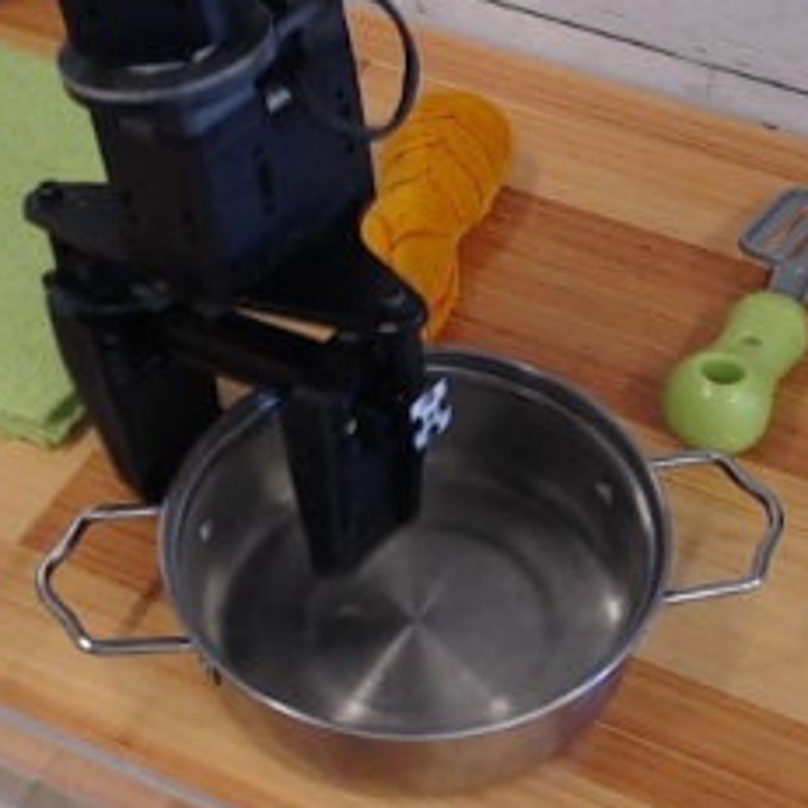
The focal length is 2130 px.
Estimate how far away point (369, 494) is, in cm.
42.5
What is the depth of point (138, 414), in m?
0.45
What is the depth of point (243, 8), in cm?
39.2
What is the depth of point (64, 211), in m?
0.43
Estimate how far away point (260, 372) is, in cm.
41.9
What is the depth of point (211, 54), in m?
0.38
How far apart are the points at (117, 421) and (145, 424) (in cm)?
0.8
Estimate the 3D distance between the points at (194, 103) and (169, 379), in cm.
9.1
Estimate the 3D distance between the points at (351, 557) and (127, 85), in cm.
10.6
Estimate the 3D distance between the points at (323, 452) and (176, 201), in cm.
5.5
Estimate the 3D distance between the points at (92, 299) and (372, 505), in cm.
7.2
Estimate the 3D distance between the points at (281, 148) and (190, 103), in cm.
2.7
